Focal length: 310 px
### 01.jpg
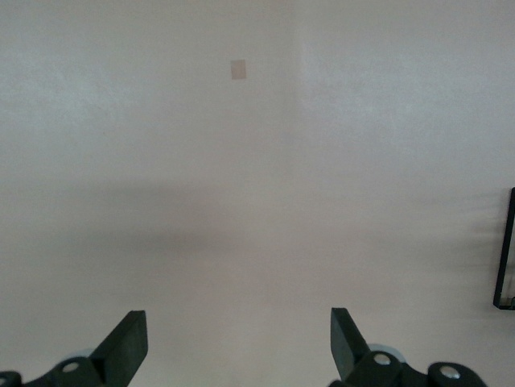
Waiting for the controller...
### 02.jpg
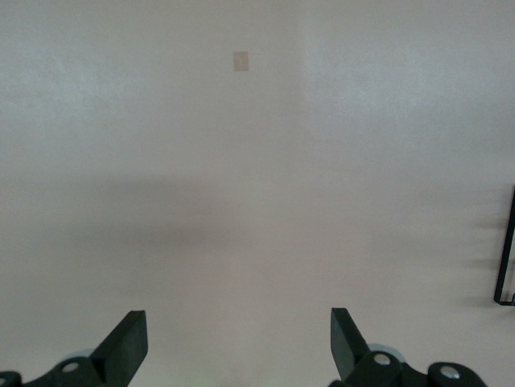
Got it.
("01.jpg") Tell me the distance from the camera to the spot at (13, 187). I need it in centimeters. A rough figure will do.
56
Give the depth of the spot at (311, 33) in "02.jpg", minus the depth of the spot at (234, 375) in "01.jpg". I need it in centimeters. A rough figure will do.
-13
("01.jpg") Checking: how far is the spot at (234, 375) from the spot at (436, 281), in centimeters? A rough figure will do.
43
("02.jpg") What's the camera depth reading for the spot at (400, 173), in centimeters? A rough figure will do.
54
